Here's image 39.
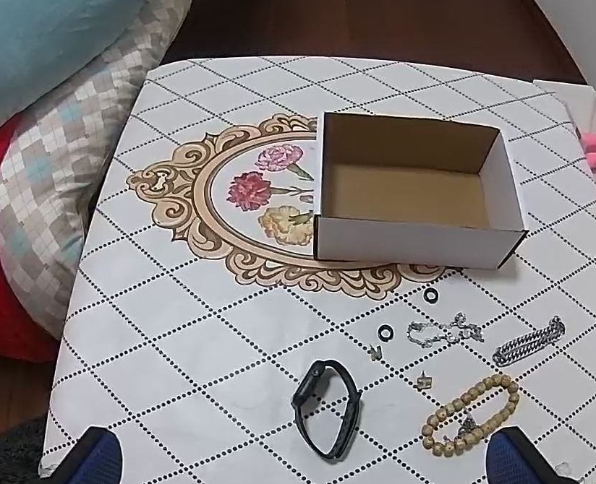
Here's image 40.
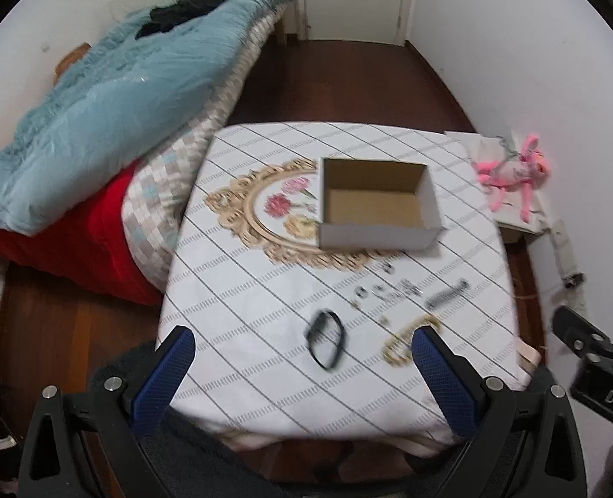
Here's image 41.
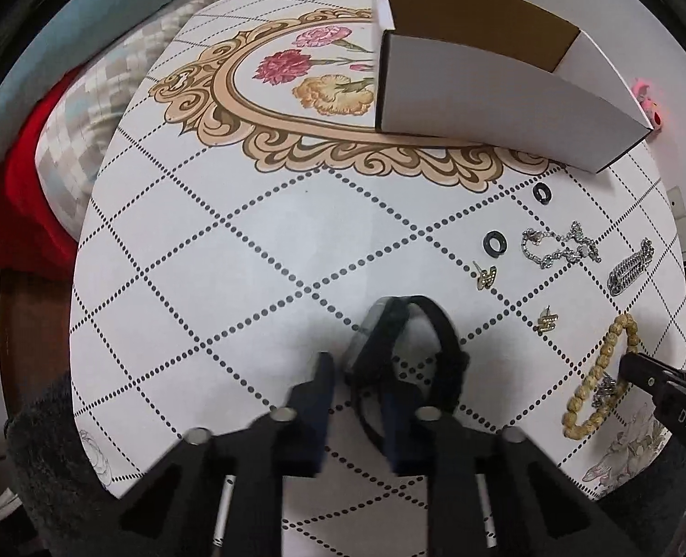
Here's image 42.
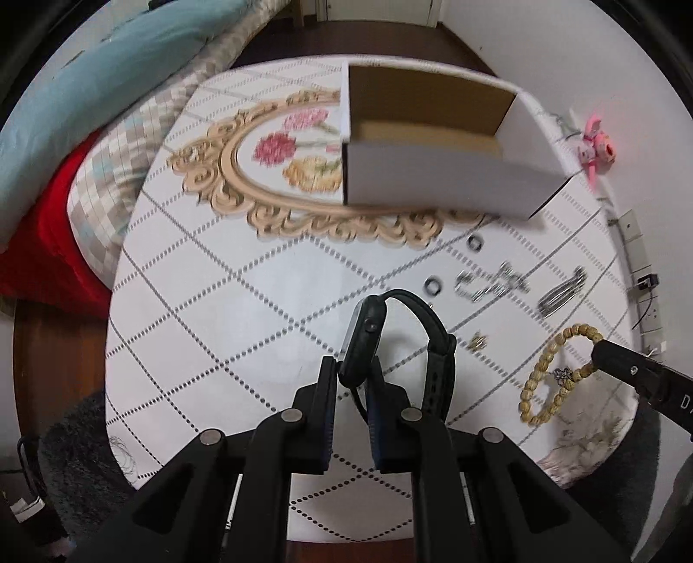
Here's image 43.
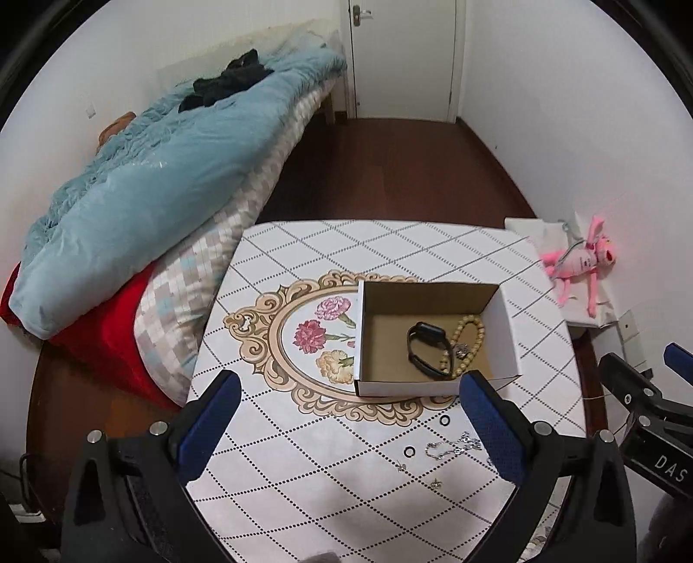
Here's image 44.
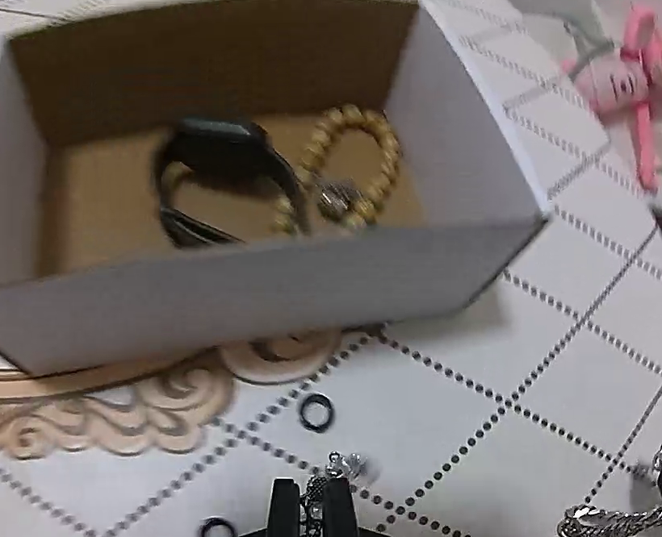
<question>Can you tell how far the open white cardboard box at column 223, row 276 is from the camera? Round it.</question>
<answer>13 centimeters.</answer>
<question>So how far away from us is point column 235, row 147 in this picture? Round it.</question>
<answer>19 centimeters.</answer>
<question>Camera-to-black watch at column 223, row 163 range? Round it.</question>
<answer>20 centimeters.</answer>
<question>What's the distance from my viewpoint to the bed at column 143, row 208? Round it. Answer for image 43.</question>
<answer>33 centimeters.</answer>
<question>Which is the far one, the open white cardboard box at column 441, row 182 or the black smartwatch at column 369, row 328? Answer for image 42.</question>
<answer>The open white cardboard box.</answer>
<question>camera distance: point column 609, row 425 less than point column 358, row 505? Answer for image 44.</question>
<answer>No.</answer>
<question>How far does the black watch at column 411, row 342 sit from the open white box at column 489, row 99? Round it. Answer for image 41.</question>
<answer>13 centimeters.</answer>
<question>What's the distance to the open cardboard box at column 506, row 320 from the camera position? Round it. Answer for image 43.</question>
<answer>27 centimeters.</answer>
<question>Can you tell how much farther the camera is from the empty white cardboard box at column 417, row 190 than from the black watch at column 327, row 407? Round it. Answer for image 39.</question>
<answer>10 centimeters.</answer>
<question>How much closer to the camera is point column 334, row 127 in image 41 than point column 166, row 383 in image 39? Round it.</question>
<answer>20 centimeters.</answer>
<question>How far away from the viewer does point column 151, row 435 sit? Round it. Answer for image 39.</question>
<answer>33 centimeters.</answer>
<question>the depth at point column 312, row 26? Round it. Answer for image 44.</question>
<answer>20 centimeters.</answer>
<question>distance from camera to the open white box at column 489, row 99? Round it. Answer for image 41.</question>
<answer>11 centimeters.</answer>
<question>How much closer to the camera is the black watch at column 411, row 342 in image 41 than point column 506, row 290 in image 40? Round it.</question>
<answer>22 centimeters.</answer>
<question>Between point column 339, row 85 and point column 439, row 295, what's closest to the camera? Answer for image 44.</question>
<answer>Point column 439, row 295.</answer>
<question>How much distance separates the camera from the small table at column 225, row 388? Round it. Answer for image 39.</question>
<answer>35 centimeters.</answer>
